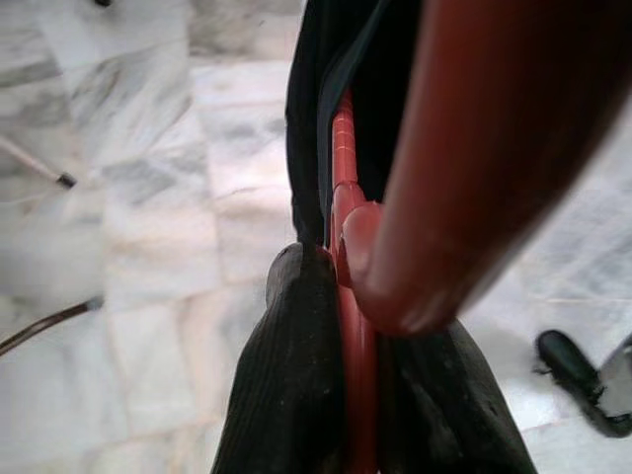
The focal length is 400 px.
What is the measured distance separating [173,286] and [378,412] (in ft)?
2.780

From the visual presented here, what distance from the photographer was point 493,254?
71mm

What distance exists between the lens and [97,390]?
2.662 ft

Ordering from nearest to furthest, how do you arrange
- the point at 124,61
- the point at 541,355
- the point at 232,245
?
1. the point at 541,355
2. the point at 232,245
3. the point at 124,61

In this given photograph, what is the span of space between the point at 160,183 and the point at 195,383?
447mm

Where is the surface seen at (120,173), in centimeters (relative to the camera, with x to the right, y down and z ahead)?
(-46.9, -14.6, 93.1)

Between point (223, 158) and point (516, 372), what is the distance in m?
0.738

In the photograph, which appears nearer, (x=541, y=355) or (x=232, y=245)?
(x=541, y=355)

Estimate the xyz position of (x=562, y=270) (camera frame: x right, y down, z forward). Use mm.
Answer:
(456, 65, 758)

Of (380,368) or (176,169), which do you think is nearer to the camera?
(380,368)

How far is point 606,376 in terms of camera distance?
56.3cm

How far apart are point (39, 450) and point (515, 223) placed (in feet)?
3.439

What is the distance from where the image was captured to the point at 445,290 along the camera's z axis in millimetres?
74

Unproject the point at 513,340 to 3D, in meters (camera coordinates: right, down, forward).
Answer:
(0.351, 0.192, 0.735)

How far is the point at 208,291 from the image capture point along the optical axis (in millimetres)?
834

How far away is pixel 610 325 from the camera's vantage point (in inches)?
28.39

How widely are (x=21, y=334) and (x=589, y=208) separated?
113.1 centimetres

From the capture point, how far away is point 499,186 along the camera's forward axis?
0.060 m

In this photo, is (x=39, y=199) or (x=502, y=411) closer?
(x=502, y=411)

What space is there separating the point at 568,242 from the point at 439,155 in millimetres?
843

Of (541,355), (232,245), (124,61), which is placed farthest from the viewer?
(124,61)

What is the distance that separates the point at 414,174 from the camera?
0.229 feet

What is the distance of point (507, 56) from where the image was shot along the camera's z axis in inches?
2.10
